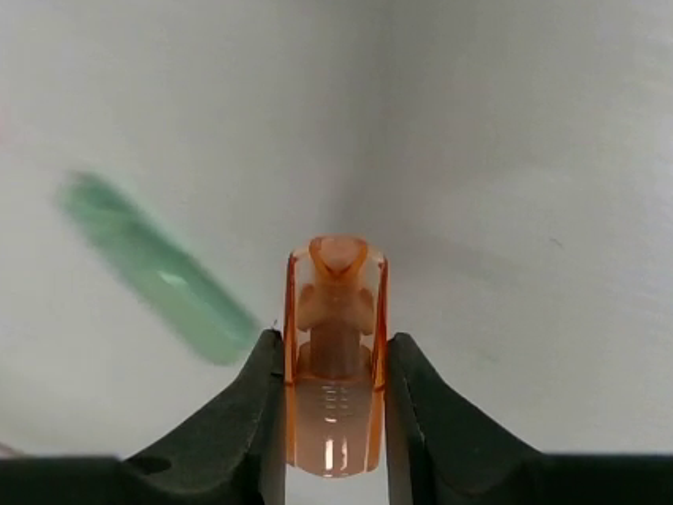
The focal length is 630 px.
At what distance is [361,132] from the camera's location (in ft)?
0.543

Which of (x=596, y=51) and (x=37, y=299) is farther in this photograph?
(x=37, y=299)

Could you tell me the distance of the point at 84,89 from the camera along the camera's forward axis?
0.190 metres

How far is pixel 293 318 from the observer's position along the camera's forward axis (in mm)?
132

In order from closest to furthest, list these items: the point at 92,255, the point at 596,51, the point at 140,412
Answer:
the point at 596,51 → the point at 92,255 → the point at 140,412

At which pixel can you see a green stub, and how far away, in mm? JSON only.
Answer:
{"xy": [159, 290], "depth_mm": 220}

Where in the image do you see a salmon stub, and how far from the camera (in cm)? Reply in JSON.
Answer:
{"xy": [338, 280], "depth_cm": 12.5}

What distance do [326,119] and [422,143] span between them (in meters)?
0.026

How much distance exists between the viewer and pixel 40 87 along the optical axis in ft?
0.642

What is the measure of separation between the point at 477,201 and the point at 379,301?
53 millimetres

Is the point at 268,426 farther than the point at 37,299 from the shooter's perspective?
No

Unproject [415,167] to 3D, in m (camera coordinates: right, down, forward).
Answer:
(0.021, -0.023, 0.167)

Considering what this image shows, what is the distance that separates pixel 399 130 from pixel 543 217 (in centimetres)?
4.4

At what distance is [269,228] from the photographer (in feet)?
0.653

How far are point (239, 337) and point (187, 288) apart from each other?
0.086 ft

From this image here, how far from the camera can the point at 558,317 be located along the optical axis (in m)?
0.181

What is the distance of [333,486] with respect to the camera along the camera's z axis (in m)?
0.285

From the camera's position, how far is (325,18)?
5.90 inches

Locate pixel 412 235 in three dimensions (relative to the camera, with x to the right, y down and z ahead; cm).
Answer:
(2.2, -0.5, 18.1)
